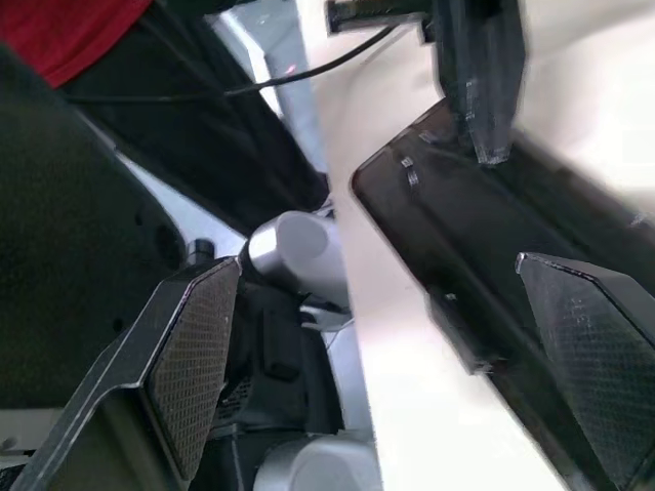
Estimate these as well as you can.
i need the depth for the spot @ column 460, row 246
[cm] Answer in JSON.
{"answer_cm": 19.3}
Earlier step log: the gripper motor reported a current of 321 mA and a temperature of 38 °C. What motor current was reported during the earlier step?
The reported motor current was 321 mA.
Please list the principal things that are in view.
Gripper fingers, white surface, black elongated object, black cable, red fabric, rounded grey objects
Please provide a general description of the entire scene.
The photograph shows a tilted view of a white surface on which a dark, elongated object rests, with the textured fingers of a gripper visible near the lower edge. Beyond the edge of the surface are dark items, rounded pale grey objects and a black cable. A piece of red fabric appears in the upper left corner.
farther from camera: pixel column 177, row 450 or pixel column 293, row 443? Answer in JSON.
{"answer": "pixel column 293, row 443"}
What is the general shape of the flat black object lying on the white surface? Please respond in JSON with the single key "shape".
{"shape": "rectangular"}
